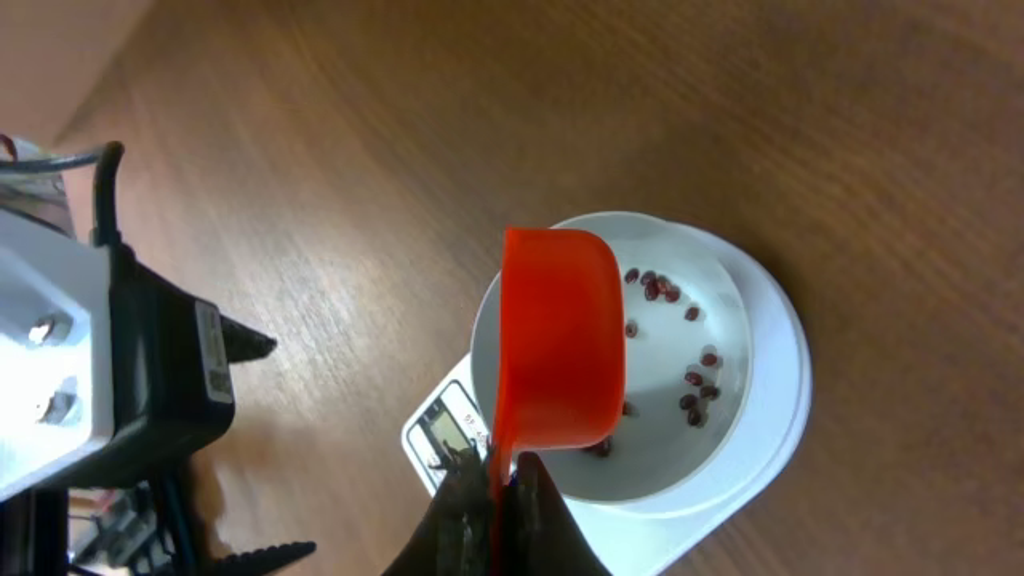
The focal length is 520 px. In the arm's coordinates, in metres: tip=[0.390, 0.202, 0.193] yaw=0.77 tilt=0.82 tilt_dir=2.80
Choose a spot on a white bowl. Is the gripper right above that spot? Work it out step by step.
White bowl: pixel (663, 448)
Where the gripper would land: (655, 457)
Gap right in the image ≈ 0.002 m
Gap up in the image ≈ 0.004 m
Image right, in the arm's axes = (cos(yaw), sin(yaw)) = (cos(0.77), sin(0.77)) = (0.718, 0.696)
Image up, in the arm's axes = (-sin(yaw), cos(yaw)) = (-0.696, 0.718)
Move = gap right × image right + gap up × image up = 0.002 × (0.718, 0.696) + 0.004 × (-0.696, 0.718) = (-0.001, 0.004) m
Goal = tip + move = (0.390, 0.202) + (-0.001, 0.004) = (0.389, 0.206) m
Distance to move = √((-0.001)² + 0.004²) = 0.004 m
Lined up (within 0.02 m)? 0.004 < 0.02, so yes
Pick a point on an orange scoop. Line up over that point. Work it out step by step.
Orange scoop: pixel (584, 367)
Where the gripper would land: (655, 457)
Gap right in the image ≈ 0.012 m, ignoring height (the point only appears left of the landing spot because of the viewpoint)
Gap up in the image ≈ 0.020 m
Image right, in the arm's axes = (cos(yaw), sin(yaw)) = (cos(0.77), sin(0.77)) = (0.718, 0.696)
Image up, in the arm's axes = (-sin(yaw), cos(yaw)) = (-0.696, 0.718)
Move = gap right × image right + gap up × image up = 0.012 × (0.718, 0.696) + 0.020 × (-0.696, 0.718) = (-0.005, 0.023) m
Goal = tip + move = (0.390, 0.202) + (-0.005, 0.023) = (0.385, 0.225) m
Distance to move = √((-0.005)² + 0.023²) = 0.024 m
Lined up before the move (within 0.02 m)? 0.024 ≥ 0.02, so no
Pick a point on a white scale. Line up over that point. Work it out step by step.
White scale: pixel (637, 543)
Where the gripper would land: (655, 457)
Gap right in the image ≈ -0.018 m
Gap up in the image ≈ -0.041 m
Image right, in the arm's axes = (cos(yaw), sin(yaw)) = (cos(0.77), sin(0.77)) = (0.718, 0.696)
Image up, in the arm's axes = (-sin(yaw), cos(yaw)) = (-0.696, 0.718)
Move = gap right × image right + gap up × image up = -0.018 × (0.718, 0.696) + (-0.041) × (-0.696, 0.718) = (0.016, -0.042) m
Goal = tip + move = (0.390, 0.202) + (0.016, -0.042) = (0.406, 0.160) m
Distance to move = √(0.016² + (-0.042)²) = 0.045 m
Lined up before the move (within 0.02 m)? 0.045 ≥ 0.02, so no
